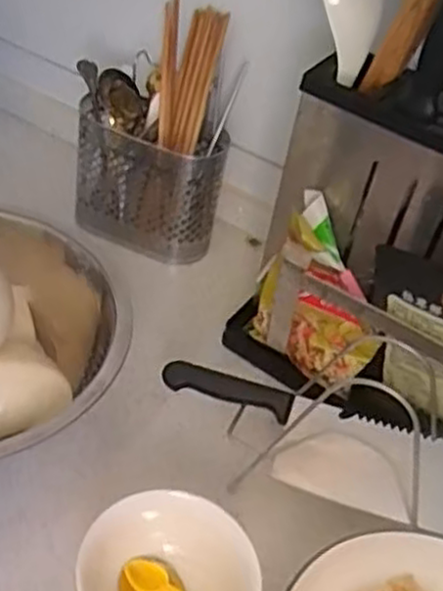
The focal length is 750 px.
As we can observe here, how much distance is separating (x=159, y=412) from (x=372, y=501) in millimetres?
186

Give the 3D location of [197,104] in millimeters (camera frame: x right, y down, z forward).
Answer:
(-24, -190, 739)

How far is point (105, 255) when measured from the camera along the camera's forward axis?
0.78m

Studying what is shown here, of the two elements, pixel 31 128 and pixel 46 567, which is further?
pixel 31 128

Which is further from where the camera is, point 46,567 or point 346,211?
point 346,211

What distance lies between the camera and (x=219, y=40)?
2.364ft

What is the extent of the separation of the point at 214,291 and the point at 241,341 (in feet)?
0.24

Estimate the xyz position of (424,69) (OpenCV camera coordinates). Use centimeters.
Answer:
(14.0, -15.6, 52.3)

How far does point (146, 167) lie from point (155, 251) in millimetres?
99

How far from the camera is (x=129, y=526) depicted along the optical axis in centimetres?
51.8

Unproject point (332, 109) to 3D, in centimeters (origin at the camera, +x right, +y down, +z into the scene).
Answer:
(8.2, -13.9, 56.4)

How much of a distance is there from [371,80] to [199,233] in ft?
0.81

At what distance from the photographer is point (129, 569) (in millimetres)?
514

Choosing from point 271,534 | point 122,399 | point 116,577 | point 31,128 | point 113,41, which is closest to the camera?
point 116,577

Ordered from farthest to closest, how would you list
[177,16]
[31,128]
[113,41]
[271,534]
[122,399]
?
[113,41] → [31,128] → [177,16] → [122,399] → [271,534]

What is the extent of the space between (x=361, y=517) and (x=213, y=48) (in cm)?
44.7

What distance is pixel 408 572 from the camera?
21.25 inches

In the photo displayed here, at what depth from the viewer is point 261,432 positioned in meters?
0.63

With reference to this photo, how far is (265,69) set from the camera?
734mm

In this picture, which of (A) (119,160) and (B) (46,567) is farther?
(A) (119,160)

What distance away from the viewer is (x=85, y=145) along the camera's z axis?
738 millimetres

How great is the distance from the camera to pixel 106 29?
1133mm

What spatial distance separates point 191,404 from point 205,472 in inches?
2.51
